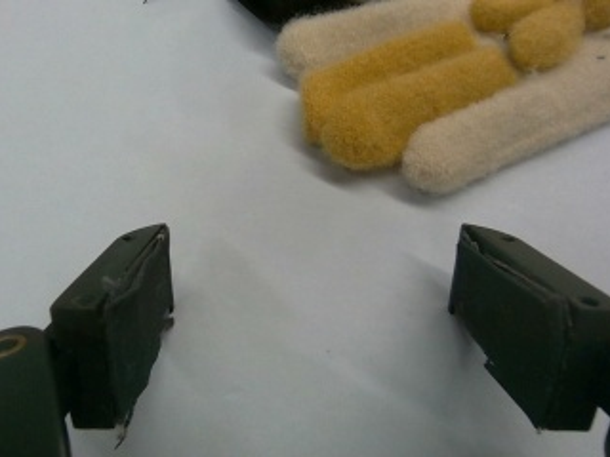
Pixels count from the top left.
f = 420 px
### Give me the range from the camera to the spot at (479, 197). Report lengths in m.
In this image, the depth of the spot at (479, 197) is roughly 0.125 meters.

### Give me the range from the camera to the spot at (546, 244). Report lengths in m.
From where the picture was taken, the spot at (546, 244) is about 0.119 meters away.

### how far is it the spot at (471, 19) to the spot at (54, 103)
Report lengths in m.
Measured point to point, the spot at (471, 19) and the spot at (54, 103) are 0.144 meters apart.

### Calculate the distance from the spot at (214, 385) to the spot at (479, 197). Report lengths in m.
The spot at (214, 385) and the spot at (479, 197) sit about 0.090 meters from each other.

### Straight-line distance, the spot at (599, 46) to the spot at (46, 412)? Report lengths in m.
The estimated distance from the spot at (46, 412) to the spot at (599, 46) is 0.173 meters.

